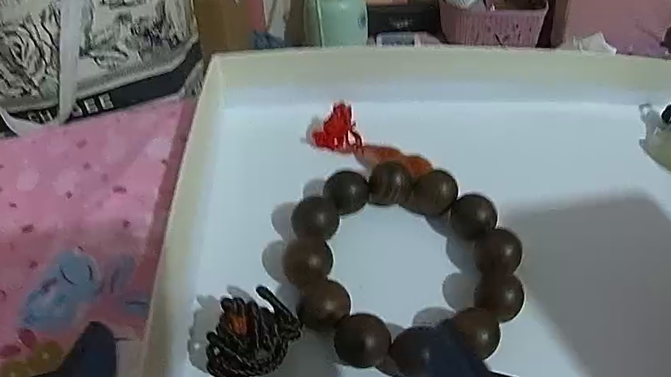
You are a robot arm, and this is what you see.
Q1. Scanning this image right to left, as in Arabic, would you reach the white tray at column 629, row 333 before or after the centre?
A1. Before.

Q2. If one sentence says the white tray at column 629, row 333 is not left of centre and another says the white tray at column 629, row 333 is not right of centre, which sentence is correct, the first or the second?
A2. The first.

